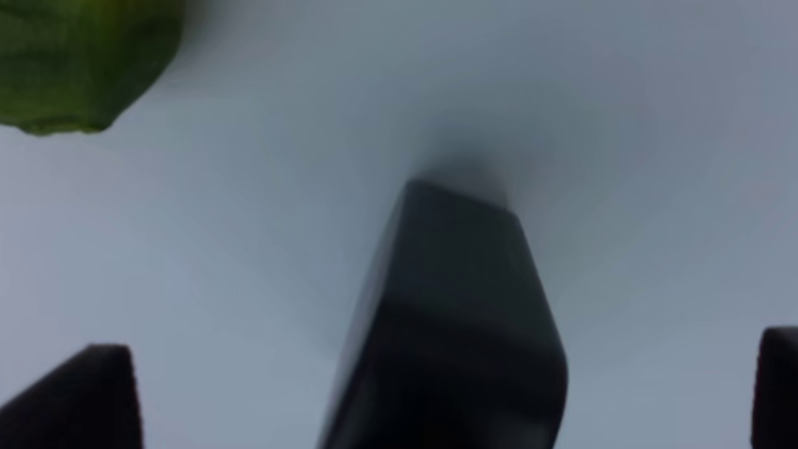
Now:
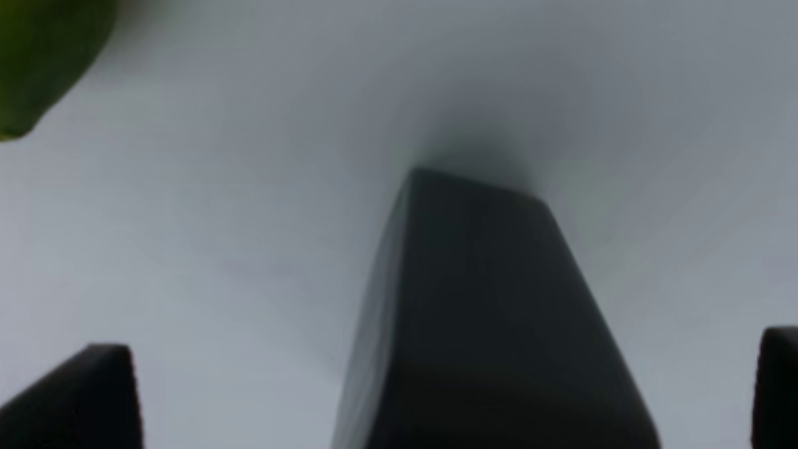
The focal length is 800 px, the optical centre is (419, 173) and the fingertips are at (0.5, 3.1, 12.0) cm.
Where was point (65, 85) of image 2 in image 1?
[139, 92]
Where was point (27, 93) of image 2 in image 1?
[111, 96]
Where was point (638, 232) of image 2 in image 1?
[599, 244]
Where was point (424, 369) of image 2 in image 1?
[403, 302]
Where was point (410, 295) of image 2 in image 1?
[396, 268]
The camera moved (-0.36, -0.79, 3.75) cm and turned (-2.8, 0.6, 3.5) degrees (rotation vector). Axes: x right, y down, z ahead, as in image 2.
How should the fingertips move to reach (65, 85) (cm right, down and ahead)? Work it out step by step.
Match in image 1: (139, 92)
Lens distortion: small
With the camera's turn undone = (139, 92) rotated by (2.8, -0.6, -3.5) degrees = (122, 70)
Disparity in x = 122 - 65 = 57 px
Pixels from centre = 122 - 419 = -297 px
Depth = (focal length · move right - pixels from centre · move ahead) / disparity = (800 · (-0.36) - (-297) · 3.75) / 57 = (-288 - (-1113.75)) / 57 = 825.75 / 57 = 14.5 cm
Right of the camera = (x - centre x) · depth / focal length = (65 - 419) · 14.5 / 800 = -6.4 cm
Down from the camera = (y - centre y) · depth / focal length = (85 - 173) · 14.5 / 800 = -1.6 cm
Offset = (right, down, depth) - fingertips = (-6.4, -1.6, 14.5) - (0.5, 3.1, 12.0) = (-6.9, -4.7, 2.5) cm
Between the fingers? no
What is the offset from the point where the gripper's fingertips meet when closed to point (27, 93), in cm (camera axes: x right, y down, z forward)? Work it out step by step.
Match in image 1: (111, 96)
Lens distortion: small
With the camera's turn undone = (111, 96) rotated by (2.8, -0.6, -3.5) degrees = (94, 75)
Disparity in x = 94 - 27 = 67 px
Pixels from centre = 94 - 419 = -325 px
Depth = (focal length · move right - pixels from centre · move ahead) / disparity = (800 · (-0.36) - (-325) · 3.75) / 67 = (-288 - (-1218.75)) / 67 = 930.75 / 67 = 13.9 cm
Right of the camera = (x - centre x) · depth / focal length = (27 - 419) · 13.9 / 800 = -6.8 cm
Down from the camera = (y - centre y) · depth / focal length = (93 - 173) · 13.9 / 800 = -1.4 cm
Offset = (right, down, depth) - fingertips = (-6.8, -1.4, 13.9) - (0.5, 3.1, 12.0) = (-7.3, -4.5, 1.9) cm
Between the fingers? no
